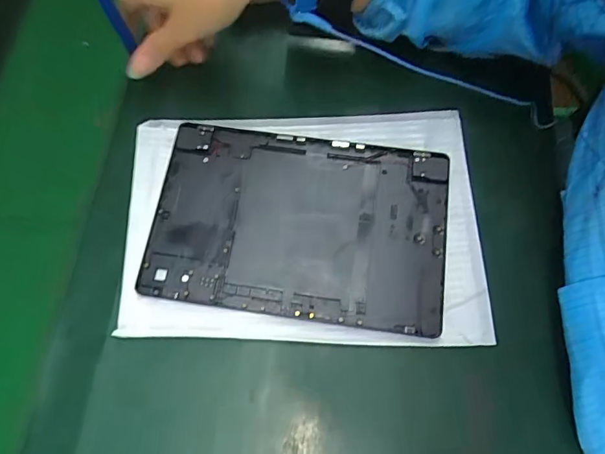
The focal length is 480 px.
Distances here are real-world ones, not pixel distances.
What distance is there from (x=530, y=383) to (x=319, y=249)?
7.26 inches

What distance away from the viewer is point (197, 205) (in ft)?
1.297

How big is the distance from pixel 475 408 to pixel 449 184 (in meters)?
0.172

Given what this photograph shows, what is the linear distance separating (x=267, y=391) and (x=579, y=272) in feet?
0.755

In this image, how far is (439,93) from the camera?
0.407m

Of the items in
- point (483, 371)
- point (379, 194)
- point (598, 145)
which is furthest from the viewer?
point (379, 194)

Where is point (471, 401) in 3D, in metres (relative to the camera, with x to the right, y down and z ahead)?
(0.124, 0.128, 0.351)

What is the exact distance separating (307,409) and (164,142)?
251mm

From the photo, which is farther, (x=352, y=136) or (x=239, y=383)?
(x=352, y=136)

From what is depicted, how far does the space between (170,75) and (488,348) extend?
347 mm

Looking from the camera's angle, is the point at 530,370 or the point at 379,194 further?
the point at 379,194

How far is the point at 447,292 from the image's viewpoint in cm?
36.8

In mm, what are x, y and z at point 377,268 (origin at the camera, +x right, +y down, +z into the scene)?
(59, 33, 377)

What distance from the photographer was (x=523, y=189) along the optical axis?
16.93 inches

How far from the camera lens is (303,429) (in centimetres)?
34.1

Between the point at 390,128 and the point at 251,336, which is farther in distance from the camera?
the point at 390,128

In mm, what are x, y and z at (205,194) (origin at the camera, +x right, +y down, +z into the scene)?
(-81, -27, 399)

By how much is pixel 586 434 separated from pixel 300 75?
37.1cm

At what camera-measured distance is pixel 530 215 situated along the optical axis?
432mm

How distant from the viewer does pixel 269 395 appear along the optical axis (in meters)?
0.346

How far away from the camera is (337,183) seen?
40.3 centimetres

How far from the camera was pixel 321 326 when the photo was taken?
36.0 centimetres

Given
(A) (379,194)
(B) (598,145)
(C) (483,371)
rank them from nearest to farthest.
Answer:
(B) (598,145) → (C) (483,371) → (A) (379,194)
